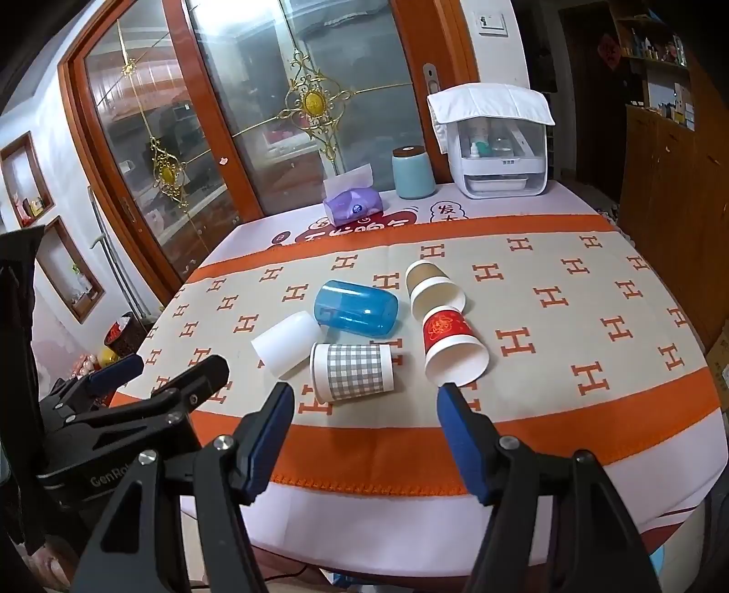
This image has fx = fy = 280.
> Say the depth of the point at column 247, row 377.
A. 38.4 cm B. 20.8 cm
A. 38.4 cm
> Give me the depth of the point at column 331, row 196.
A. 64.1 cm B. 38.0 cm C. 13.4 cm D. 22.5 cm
A. 64.1 cm
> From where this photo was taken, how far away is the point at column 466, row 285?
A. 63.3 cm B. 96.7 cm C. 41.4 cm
C. 41.4 cm
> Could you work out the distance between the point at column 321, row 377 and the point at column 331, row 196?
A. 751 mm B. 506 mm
B. 506 mm
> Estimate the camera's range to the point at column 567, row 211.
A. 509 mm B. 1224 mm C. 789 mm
A. 509 mm
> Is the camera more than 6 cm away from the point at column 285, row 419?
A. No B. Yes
B. Yes
